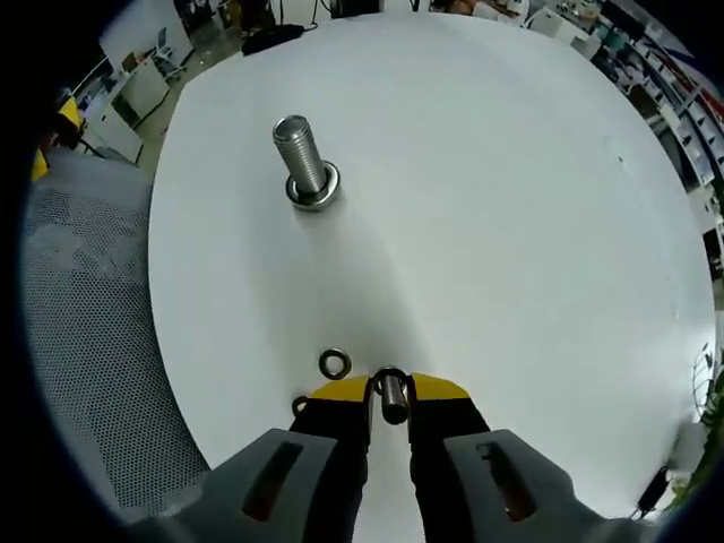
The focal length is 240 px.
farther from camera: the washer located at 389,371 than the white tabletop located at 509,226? no
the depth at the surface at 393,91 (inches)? about 7.6 inches
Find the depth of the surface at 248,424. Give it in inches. about 4.9 inches
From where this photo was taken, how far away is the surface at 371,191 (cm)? about 16.3 centimeters
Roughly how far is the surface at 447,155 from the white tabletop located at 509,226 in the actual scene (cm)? about 7.5 centimeters
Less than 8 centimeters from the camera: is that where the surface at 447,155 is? no
